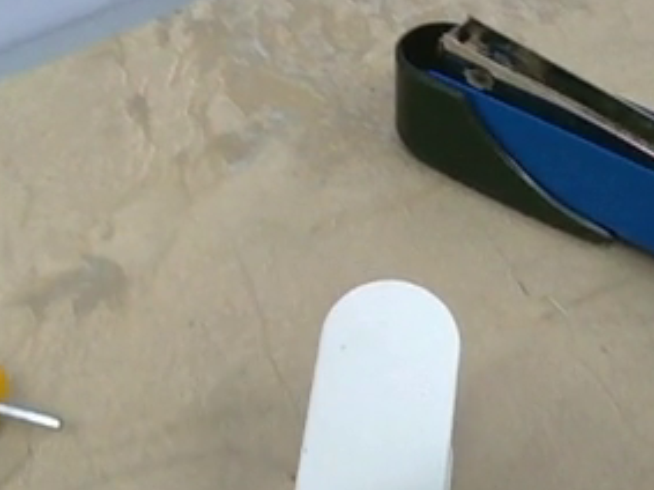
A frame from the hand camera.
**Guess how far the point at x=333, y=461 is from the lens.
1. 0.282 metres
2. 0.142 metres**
2

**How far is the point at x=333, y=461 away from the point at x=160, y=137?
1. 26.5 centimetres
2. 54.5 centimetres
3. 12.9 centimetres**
3

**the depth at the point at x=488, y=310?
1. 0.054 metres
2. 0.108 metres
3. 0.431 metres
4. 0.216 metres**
4

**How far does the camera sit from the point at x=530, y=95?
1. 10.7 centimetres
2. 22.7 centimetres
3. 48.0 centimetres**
2

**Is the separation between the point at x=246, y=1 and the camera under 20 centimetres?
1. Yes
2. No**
2

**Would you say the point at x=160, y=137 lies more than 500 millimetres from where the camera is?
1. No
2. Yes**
1

